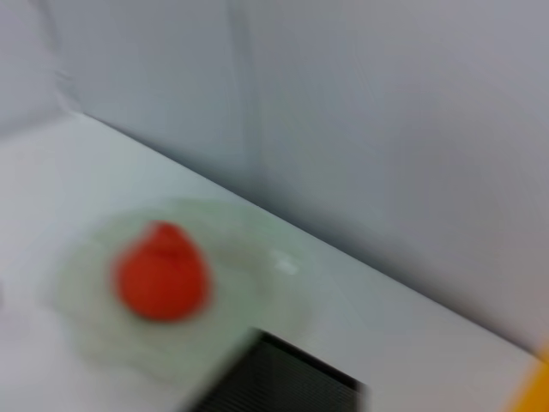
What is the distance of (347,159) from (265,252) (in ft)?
0.418

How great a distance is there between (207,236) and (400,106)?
0.804 ft

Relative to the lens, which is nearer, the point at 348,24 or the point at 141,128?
the point at 348,24

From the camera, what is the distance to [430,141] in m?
0.440

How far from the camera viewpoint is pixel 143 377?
433 mm

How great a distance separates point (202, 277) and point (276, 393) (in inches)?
6.93

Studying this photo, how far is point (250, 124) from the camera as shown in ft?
1.946

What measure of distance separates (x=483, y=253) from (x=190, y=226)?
301 mm

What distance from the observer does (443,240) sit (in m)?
0.485

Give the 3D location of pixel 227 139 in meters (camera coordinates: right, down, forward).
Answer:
(-0.065, -0.084, 0.640)

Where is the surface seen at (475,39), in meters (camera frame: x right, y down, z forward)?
(0.139, -0.119, 0.372)

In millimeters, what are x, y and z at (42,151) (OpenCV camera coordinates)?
(-358, -84, 788)

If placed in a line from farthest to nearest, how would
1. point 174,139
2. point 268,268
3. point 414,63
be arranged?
point 174,139 > point 268,268 > point 414,63

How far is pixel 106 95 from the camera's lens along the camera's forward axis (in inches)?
31.39

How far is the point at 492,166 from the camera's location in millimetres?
412

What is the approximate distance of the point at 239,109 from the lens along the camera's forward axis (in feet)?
1.955

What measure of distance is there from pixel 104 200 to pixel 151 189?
0.060 metres

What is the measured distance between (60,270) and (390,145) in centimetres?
36.4

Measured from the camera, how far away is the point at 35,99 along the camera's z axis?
0.818 meters

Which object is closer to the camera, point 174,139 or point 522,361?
point 522,361

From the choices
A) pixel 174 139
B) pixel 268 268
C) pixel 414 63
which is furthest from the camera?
pixel 174 139

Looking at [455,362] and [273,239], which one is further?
[273,239]

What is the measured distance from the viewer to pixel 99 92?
0.807 m
